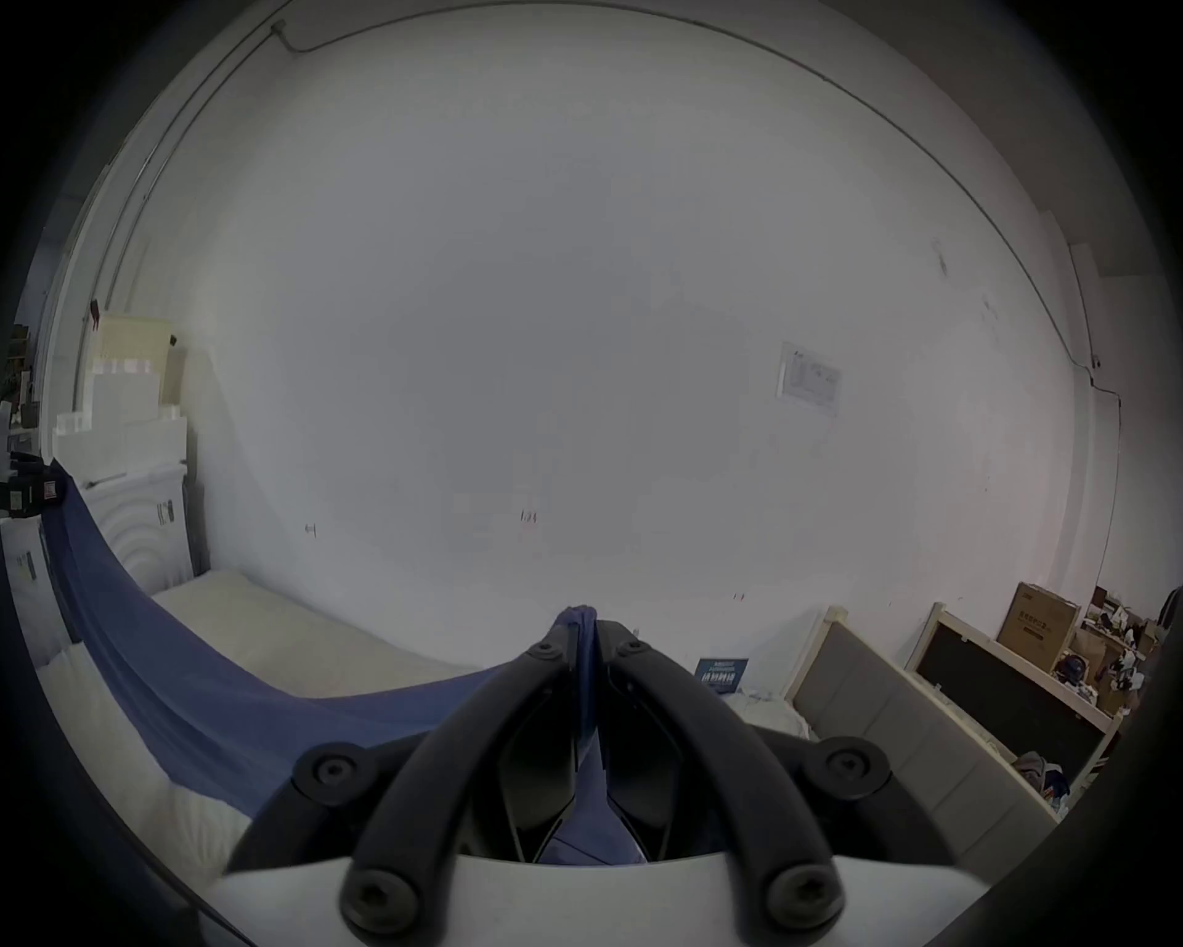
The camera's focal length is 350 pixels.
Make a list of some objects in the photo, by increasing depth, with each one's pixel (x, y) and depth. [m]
- white pillow: [769, 713], 0.791 m
- dark blue card: [723, 676], 0.938 m

